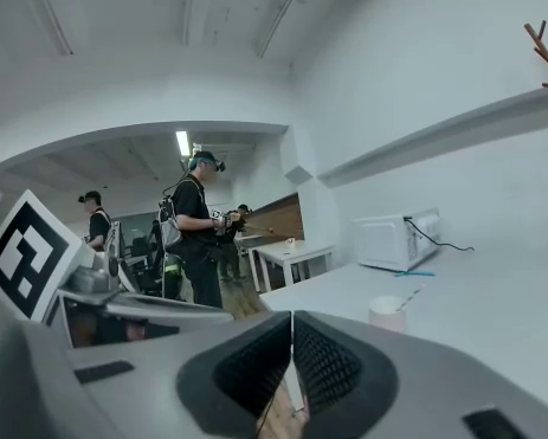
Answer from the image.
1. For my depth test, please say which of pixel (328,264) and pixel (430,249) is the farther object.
Pixel (328,264).
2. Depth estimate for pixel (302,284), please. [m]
0.79 m.
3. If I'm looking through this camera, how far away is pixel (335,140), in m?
1.50 m.
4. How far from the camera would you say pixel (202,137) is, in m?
3.73 m.
